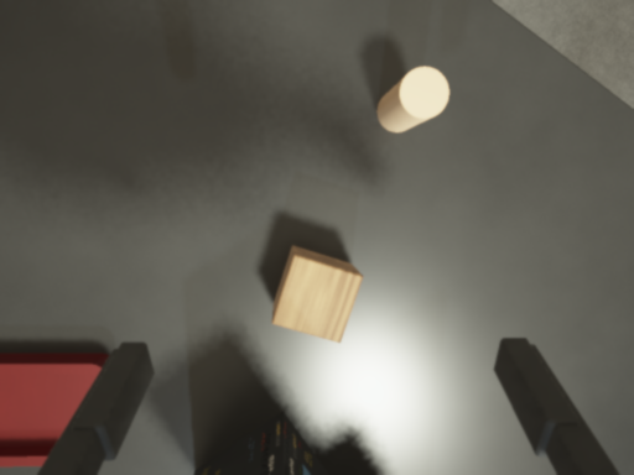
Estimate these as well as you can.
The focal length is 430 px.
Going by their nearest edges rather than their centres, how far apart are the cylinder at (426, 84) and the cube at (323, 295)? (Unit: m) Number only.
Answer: 0.065
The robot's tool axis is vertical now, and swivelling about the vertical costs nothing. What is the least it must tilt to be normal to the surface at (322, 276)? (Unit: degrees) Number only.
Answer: 0
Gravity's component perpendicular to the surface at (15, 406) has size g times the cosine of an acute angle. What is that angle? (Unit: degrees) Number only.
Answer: 0
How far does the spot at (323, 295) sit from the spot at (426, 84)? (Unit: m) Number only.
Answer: 0.090
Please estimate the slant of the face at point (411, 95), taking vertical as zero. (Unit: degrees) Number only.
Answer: 90
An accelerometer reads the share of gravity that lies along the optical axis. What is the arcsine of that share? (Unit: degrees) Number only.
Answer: 82
